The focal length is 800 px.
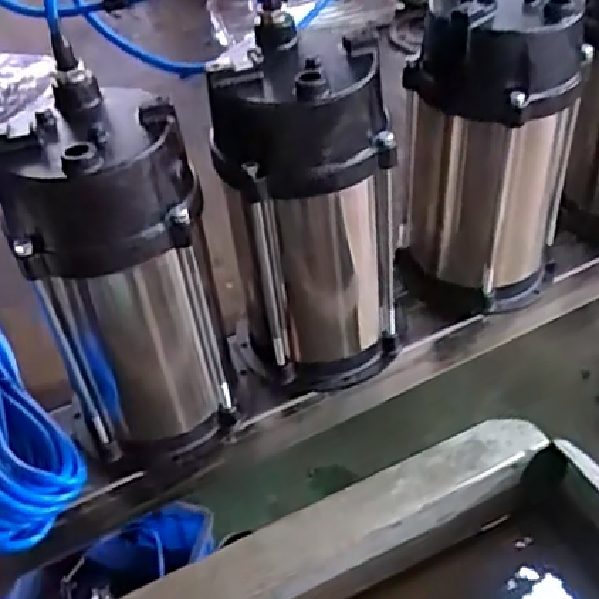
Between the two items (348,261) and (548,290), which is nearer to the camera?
(348,261)

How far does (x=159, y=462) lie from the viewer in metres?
0.593

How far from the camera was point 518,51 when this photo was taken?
54.6cm

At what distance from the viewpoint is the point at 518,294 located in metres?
0.688

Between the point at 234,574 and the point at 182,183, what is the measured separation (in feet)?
0.846

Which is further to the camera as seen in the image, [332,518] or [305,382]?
[305,382]

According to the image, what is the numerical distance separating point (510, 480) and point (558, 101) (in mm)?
279

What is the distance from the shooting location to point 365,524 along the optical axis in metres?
0.560

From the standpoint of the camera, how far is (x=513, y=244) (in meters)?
0.663

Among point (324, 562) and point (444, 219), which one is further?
point (444, 219)

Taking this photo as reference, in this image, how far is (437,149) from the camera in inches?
25.38

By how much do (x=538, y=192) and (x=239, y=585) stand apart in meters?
0.375

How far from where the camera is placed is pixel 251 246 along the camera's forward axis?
58.4cm

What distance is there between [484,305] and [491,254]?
0.045 metres

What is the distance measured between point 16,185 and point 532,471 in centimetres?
42.1

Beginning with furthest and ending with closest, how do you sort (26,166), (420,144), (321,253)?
(420,144) > (321,253) > (26,166)

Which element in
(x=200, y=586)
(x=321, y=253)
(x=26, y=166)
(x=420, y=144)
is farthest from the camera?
(x=420, y=144)

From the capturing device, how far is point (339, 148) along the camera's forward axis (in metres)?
0.508

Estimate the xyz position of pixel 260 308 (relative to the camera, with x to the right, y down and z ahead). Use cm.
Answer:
(-3.2, 0.7, 64.5)

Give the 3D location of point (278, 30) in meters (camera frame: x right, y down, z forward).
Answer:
(-0.014, -0.179, 0.532)

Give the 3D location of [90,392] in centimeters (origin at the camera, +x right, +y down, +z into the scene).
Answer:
(-15.0, 6.7, 57.2)

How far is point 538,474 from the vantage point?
61.3 centimetres

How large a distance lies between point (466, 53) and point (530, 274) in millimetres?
218
